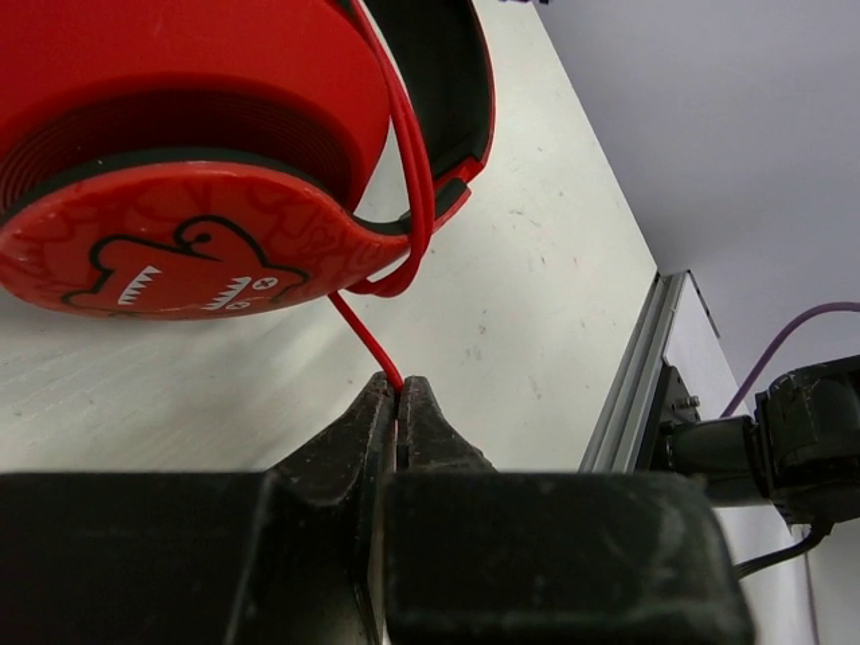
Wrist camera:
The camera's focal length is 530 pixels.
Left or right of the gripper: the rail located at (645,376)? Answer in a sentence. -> To grasp the rail located at (645,376), the jaws have to slide right.
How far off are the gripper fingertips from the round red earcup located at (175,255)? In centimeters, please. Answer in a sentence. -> Measured at the fingertips, my distance to the round red earcup located at (175,255) is 7.5 cm.
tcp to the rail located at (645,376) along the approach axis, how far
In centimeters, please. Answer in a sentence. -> Along the gripper's pointing direction, the rail located at (645,376) lies ahead of the fingertips by 16.0 cm.
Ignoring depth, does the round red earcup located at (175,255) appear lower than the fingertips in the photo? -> No.
